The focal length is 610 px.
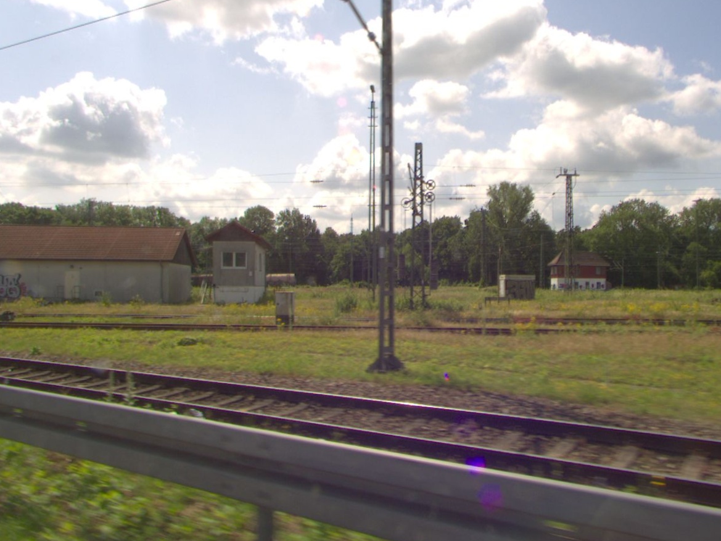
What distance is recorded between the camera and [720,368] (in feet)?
34.3

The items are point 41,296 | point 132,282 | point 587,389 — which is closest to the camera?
point 587,389

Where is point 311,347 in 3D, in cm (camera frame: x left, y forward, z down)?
(115, 1477, 179)

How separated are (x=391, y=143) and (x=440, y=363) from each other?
13.6 feet

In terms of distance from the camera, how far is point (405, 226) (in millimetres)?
33174

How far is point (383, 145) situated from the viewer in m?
10.9

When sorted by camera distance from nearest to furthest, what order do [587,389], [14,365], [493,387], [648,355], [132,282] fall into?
[587,389] < [493,387] < [648,355] < [14,365] < [132,282]

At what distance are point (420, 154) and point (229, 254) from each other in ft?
86.2

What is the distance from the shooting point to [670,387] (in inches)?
376

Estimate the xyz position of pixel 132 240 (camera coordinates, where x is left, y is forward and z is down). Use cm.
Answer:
(1968, 5424, -249)

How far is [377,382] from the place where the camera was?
9.79m

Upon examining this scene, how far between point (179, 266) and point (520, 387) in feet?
165

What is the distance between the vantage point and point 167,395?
31.7 ft

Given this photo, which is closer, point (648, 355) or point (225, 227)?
point (648, 355)

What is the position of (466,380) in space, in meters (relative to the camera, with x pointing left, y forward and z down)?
(-1.69, 9.51, 1.68)

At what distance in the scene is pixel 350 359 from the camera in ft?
41.5

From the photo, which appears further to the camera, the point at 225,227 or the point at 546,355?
the point at 225,227

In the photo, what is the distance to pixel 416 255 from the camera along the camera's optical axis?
3339 centimetres

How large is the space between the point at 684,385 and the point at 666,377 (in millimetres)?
494

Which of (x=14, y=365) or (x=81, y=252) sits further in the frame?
(x=81, y=252)

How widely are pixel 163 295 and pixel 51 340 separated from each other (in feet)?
118

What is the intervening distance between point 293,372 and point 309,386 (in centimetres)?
117

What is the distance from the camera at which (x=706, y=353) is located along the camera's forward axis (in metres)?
11.4
